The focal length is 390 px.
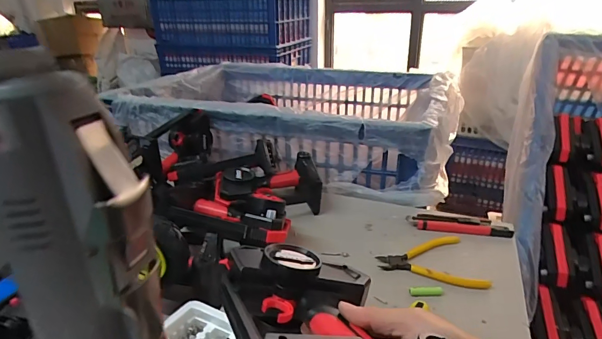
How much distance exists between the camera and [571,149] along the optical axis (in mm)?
885

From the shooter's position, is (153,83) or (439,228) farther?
(153,83)

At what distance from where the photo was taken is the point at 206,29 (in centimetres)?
234.0

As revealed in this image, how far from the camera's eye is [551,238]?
0.81 m

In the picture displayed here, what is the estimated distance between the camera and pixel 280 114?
2.627 feet

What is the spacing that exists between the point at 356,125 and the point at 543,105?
507mm

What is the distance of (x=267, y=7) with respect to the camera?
2.15 m

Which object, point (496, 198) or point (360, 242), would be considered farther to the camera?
point (496, 198)

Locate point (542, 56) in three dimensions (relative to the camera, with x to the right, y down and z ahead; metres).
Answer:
(0.626, -0.292, 1.009)

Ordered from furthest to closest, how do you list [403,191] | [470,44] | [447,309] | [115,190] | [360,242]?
1. [470,44]
2. [403,191]
3. [360,242]
4. [447,309]
5. [115,190]

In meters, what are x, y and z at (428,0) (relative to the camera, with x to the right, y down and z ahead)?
(0.802, -1.063, 2.451)

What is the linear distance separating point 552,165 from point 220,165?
72.3 centimetres

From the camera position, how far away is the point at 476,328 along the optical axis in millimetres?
472

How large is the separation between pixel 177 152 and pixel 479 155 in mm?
1620

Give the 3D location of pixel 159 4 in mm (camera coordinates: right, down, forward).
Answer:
(-875, -1018, 2400)

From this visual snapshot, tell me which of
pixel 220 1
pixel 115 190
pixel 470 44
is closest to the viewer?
pixel 115 190

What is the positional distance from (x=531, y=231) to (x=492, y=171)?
4.362 feet

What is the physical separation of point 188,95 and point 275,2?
3.834 ft

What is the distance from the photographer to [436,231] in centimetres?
65.7

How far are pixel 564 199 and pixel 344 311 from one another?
729mm

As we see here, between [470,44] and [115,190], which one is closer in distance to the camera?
[115,190]

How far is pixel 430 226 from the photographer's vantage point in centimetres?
66.5

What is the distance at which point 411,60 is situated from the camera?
2.73m
